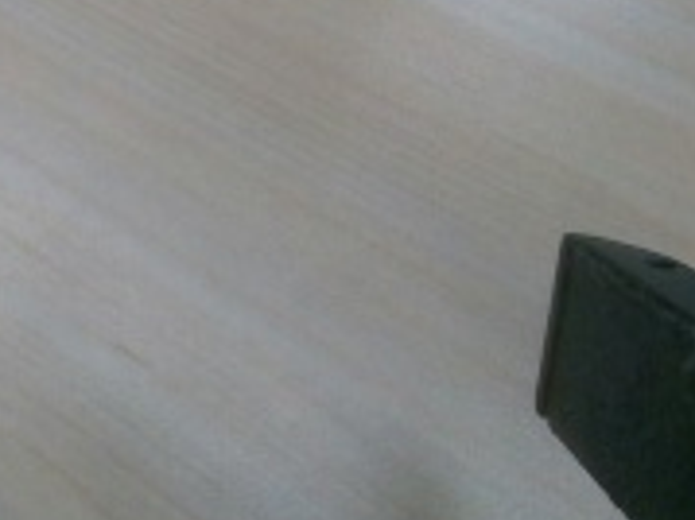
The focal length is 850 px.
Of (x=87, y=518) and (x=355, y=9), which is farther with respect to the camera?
(x=355, y=9)

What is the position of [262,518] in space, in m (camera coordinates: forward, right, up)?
(0.126, -0.013, -0.038)

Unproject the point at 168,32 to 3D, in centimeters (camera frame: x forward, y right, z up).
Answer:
(16.4, -3.5, 4.5)

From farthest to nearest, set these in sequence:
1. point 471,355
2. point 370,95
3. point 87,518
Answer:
point 370,95 → point 471,355 → point 87,518

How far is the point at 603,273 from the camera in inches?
3.73

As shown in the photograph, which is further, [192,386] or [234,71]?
[234,71]

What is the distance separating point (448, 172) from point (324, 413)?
52 millimetres

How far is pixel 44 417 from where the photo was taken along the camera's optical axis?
126mm

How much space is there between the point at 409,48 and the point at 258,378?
0.248ft

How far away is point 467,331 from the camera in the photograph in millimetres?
146

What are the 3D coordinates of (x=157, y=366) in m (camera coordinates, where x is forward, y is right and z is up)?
(0.133, -0.030, -0.017)

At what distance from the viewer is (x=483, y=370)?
0.144m

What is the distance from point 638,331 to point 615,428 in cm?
1.1

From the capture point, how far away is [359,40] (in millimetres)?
171

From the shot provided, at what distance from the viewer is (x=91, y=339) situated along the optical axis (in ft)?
0.436

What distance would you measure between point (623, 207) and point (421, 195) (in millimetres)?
35

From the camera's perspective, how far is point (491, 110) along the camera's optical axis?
0.551 feet

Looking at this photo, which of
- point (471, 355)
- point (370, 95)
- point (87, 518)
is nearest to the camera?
point (87, 518)

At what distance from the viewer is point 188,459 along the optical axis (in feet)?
0.420

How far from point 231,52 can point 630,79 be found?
7.7 cm

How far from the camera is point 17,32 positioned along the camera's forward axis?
158 millimetres

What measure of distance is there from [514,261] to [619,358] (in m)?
0.062

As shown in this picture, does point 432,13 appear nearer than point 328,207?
No
